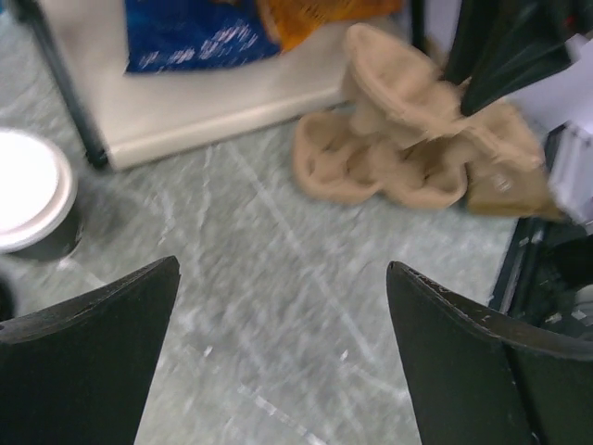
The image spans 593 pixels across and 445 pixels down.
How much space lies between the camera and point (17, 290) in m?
0.324

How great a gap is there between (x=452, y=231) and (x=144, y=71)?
427mm

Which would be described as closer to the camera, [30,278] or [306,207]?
[30,278]

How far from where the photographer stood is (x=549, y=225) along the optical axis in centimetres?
53.1

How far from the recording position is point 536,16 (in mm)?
225

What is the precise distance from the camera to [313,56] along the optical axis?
487 mm

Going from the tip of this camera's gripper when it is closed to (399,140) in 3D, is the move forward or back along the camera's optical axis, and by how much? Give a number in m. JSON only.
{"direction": "forward", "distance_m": 0.125}

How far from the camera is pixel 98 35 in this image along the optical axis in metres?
0.403

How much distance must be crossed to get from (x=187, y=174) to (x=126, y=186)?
0.214 ft

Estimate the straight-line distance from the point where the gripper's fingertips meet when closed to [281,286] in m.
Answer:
0.249

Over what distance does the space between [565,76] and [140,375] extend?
29.07 inches

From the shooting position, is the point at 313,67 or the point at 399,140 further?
the point at 313,67

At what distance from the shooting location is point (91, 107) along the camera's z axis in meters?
0.372

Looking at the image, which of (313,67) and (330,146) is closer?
(330,146)

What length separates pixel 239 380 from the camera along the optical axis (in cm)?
34.9

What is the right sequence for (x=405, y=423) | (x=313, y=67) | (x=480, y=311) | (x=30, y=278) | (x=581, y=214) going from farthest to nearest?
(x=581, y=214), (x=313, y=67), (x=405, y=423), (x=30, y=278), (x=480, y=311)

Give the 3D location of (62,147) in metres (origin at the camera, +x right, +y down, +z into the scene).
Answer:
(-0.247, -0.082, 0.380)

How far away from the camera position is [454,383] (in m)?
0.085

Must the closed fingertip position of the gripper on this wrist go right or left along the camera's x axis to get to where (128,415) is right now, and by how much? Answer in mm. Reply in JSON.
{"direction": "left", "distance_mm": 44}

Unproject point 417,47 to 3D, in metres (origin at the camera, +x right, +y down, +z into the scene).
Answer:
(0.190, -0.276, 0.560)

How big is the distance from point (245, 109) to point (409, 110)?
0.236 m

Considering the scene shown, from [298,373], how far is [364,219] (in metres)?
0.198

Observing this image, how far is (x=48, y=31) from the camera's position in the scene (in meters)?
0.313

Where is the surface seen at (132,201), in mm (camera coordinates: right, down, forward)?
(-172, -24, 381)

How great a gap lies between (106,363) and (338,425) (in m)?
0.326

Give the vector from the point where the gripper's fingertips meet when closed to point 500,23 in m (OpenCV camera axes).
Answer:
(0.140, -0.149, 0.084)

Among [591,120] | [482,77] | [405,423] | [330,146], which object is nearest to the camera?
[482,77]
